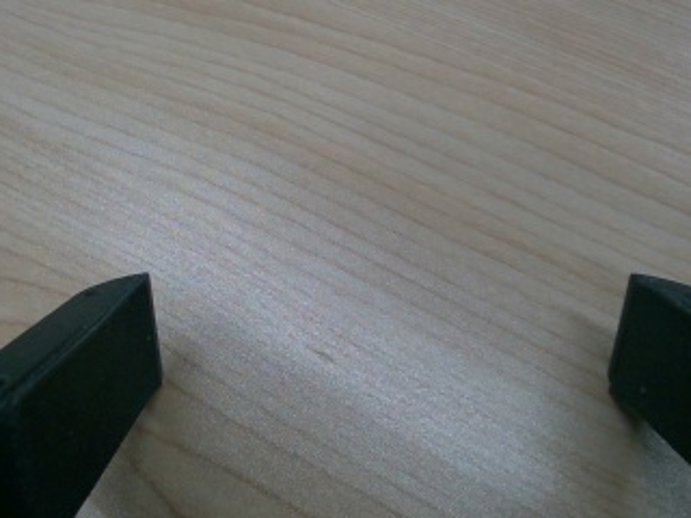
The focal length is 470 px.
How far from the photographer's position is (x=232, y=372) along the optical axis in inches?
3.81

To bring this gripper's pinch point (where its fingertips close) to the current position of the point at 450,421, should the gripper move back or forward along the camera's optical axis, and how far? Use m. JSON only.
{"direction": "back", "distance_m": 0.020}

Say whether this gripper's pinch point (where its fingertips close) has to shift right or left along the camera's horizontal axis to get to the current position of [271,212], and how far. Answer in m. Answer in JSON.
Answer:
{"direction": "left", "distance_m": 0.026}

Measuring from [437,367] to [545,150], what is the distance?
0.066 meters

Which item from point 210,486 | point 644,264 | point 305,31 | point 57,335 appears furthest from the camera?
point 305,31

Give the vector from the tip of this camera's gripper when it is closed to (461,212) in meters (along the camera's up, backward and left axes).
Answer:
(0.018, -0.002, -0.020)

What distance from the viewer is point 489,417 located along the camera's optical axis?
0.093 meters

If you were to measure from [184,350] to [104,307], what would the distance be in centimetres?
3.4

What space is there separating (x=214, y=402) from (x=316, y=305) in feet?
0.095

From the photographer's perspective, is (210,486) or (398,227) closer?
(210,486)

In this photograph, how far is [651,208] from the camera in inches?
4.54

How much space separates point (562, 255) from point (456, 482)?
5.6 centimetres

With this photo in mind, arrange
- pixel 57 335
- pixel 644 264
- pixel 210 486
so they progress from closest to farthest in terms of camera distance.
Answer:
pixel 57 335 → pixel 210 486 → pixel 644 264

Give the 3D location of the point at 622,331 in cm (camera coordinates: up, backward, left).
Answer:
(-1.3, -8.2, -4.8)

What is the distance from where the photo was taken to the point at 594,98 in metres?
0.132

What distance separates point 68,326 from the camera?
62 mm

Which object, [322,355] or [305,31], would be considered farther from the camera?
[305,31]

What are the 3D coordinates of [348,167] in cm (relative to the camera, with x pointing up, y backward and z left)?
(2.4, -12.0, -0.1)

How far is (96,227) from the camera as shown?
11.2 centimetres

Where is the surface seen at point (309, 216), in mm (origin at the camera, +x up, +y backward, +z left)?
(10, -114, 9)

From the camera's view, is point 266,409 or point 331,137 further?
point 331,137

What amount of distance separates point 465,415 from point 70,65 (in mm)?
144

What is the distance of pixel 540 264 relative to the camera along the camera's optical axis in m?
0.108

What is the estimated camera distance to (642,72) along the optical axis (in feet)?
0.447

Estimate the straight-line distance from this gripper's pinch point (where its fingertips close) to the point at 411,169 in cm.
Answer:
3.2

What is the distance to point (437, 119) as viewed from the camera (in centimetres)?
12.8

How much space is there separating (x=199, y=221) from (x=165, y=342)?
0.030 m
